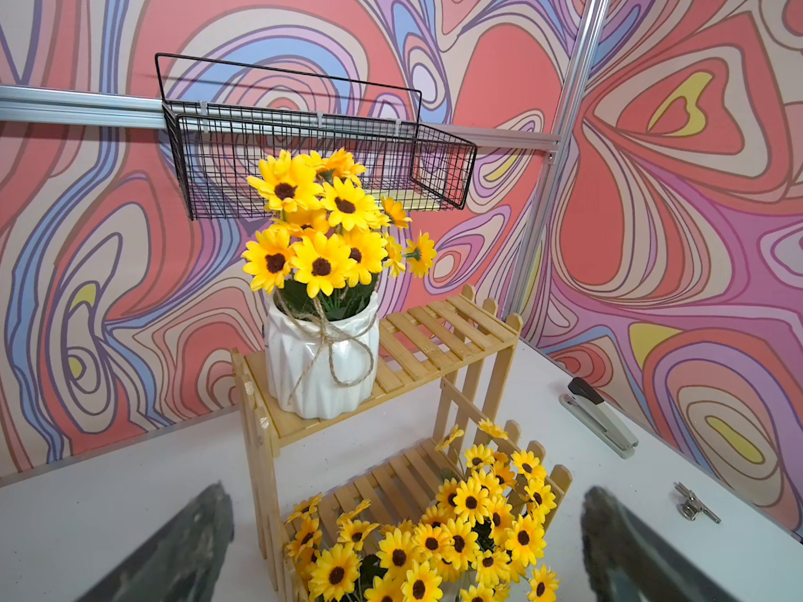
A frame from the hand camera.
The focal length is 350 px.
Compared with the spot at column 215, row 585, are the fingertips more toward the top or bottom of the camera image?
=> top
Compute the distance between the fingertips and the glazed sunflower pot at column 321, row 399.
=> 178 millimetres
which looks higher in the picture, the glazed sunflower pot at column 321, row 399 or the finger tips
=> the glazed sunflower pot at column 321, row 399
